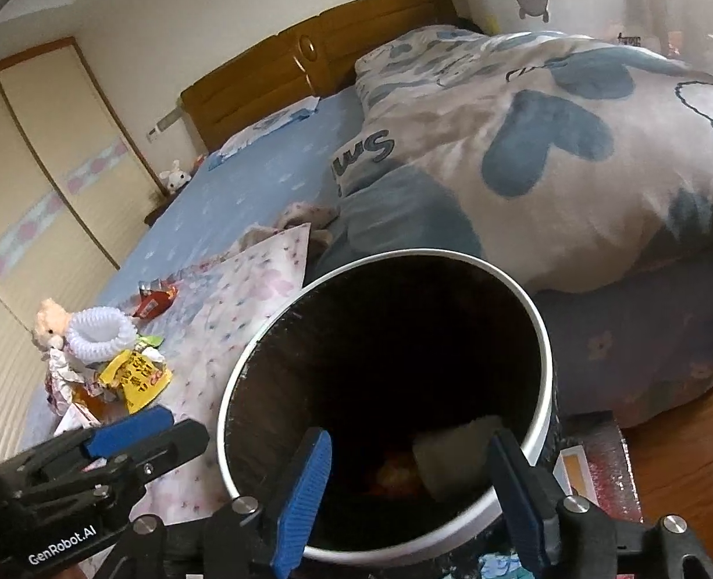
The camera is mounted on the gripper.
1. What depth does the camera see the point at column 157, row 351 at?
0.343 m, roughly.
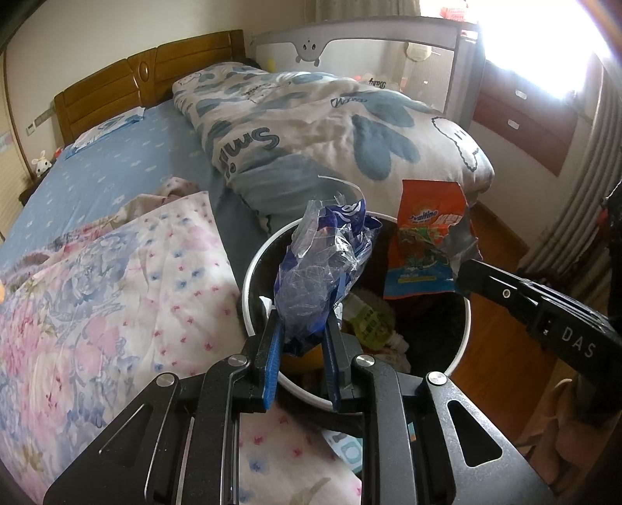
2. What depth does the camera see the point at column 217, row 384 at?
0.066 m, roughly.
